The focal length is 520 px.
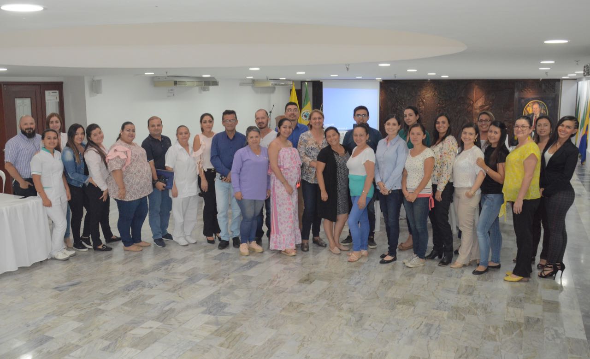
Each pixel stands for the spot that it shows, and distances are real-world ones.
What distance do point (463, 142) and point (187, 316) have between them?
3.05 m

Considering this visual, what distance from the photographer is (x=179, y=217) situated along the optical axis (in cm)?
611

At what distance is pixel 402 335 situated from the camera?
380 cm

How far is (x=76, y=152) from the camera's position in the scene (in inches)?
222

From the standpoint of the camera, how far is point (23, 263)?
17.2ft

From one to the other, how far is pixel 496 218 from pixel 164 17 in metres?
3.56

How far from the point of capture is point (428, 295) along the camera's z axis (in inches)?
180

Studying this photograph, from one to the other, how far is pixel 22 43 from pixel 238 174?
3400 millimetres

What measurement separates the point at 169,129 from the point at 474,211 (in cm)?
827

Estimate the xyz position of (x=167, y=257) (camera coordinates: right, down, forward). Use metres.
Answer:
(-1.40, 0.86, 5.69)

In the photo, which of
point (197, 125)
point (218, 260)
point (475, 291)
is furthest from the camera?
point (197, 125)

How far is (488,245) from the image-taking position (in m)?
5.08

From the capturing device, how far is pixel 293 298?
177 inches

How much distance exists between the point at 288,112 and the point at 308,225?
4.36 feet

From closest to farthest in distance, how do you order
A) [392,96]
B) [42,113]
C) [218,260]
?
[218,260]
[42,113]
[392,96]

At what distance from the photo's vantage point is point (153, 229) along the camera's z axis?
6.11m

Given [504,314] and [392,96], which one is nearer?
[504,314]

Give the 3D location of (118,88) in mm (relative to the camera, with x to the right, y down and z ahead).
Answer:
(-3535, -1825, 10383)

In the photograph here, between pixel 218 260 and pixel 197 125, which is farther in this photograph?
pixel 197 125

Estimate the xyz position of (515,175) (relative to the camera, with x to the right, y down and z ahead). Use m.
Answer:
(1.98, -0.03, 4.66)

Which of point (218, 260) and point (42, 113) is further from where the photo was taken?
point (42, 113)

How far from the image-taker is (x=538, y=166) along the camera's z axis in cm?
460

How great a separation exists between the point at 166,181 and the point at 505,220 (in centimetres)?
446
